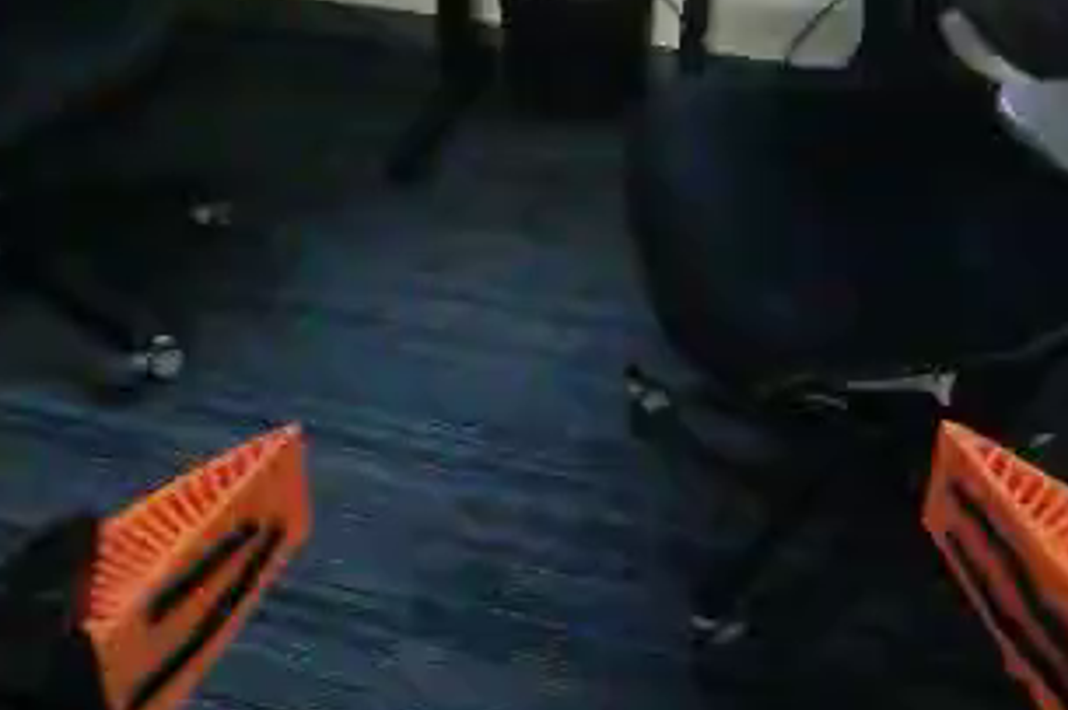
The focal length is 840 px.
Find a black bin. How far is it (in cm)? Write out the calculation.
Location: (576, 5)
Edges: (502, 10), (653, 10)
Size in the image = 653 - 502 = 151 px
Actual size ~ 32.6 cm
Distance from the camera = focal length * actual size / size in the image = 840 * 32.6 / 151 = 181.4 cm
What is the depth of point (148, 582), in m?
0.13
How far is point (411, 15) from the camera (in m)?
2.11
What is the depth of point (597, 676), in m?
0.99
